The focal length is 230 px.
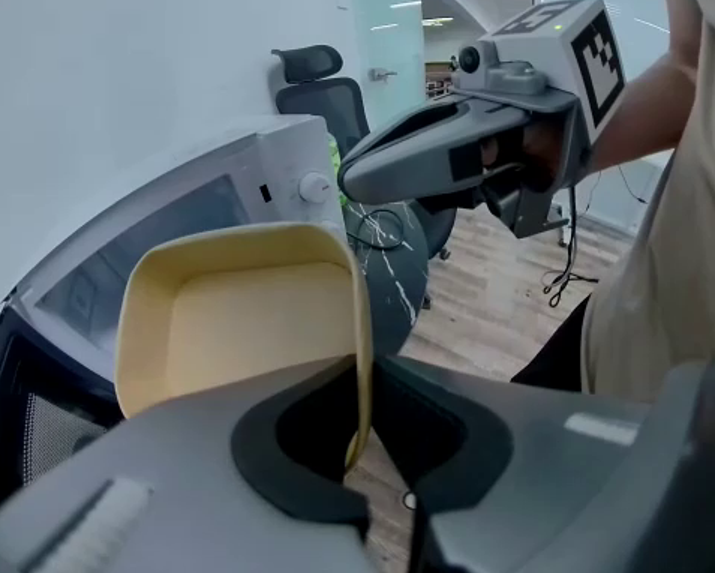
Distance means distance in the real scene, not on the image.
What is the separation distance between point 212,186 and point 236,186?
27 millimetres

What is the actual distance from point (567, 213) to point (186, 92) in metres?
2.423

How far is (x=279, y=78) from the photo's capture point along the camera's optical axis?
2.280 feet

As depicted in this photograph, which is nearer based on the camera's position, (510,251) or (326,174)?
(326,174)

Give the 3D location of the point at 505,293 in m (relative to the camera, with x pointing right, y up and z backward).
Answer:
(0.815, -0.059, -1.115)

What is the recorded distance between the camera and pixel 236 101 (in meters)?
0.624

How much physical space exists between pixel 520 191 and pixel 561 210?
6.816 feet

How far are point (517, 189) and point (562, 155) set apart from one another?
0.128 ft

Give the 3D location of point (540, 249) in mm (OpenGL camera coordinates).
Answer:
(1237, 210, -1254)

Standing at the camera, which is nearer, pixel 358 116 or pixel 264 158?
pixel 264 158

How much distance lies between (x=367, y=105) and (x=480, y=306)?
4.311 ft

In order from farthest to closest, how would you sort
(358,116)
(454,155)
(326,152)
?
(358,116)
(326,152)
(454,155)

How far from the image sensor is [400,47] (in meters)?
1.021

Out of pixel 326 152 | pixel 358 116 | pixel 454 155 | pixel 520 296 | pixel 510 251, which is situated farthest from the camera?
pixel 510 251

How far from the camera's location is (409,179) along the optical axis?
0.353ft

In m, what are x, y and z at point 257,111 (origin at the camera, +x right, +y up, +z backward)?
(-0.421, 0.689, -0.708)

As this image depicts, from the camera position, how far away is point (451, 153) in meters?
0.094

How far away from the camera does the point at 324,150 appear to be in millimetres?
245

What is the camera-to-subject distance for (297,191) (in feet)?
0.820

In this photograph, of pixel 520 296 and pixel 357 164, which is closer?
pixel 357 164

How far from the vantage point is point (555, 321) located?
95.6cm

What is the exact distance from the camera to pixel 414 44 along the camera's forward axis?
1086 mm
